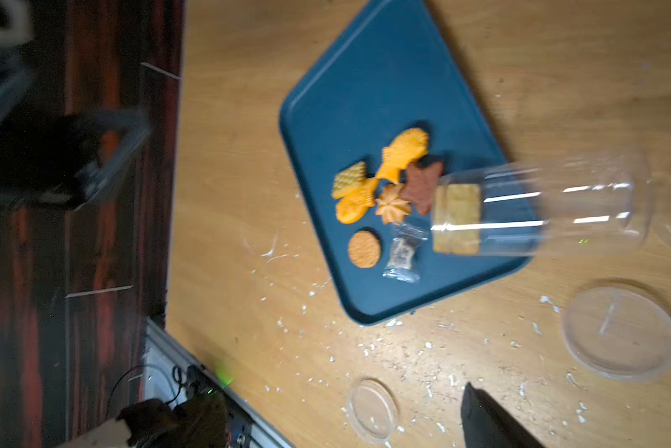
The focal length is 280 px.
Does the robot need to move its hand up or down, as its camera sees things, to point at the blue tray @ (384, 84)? Up
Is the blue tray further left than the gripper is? No
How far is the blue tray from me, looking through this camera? Around 12.4 in
